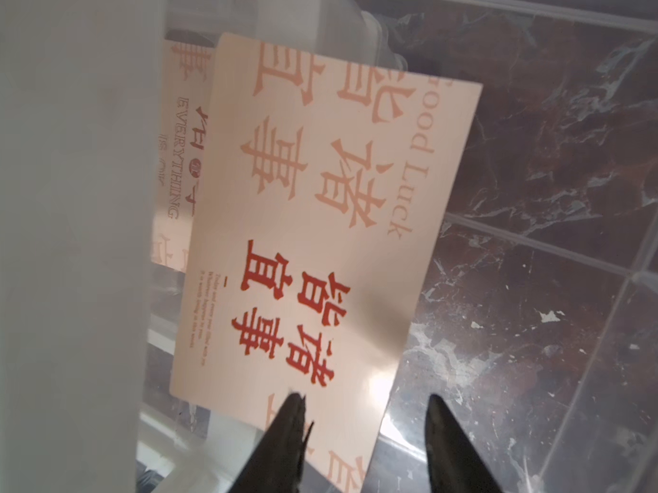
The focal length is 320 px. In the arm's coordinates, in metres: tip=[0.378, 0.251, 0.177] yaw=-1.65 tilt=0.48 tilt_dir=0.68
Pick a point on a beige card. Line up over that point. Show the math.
Beige card: at (335, 147)
Where the gripper would land: (382, 371)
Error right in the image ≈ -0.018 m
Error up in the image ≈ 0.072 m
Image right, in the arm's axes = (cos(yaw), sin(yaw)) = (cos(-1.65), sin(-1.65)) = (-0.079, -0.997)
Image up, in the arm's axes = (-sin(yaw), cos(yaw)) = (0.997, -0.079)
Move = error right × image right + error up × image up = -0.018 × (-0.079, -0.997) + 0.072 × (0.997, -0.079) = (0.073, 0.012) m
New position = tip + move = (0.378, 0.251) + (0.073, 0.012) = (0.451, 0.263) m
Length of the move = √(0.073² + 0.012²) = 0.074 m
Lined up before moving (within 0.02 m)? 0.074 ≥ 0.02, so no
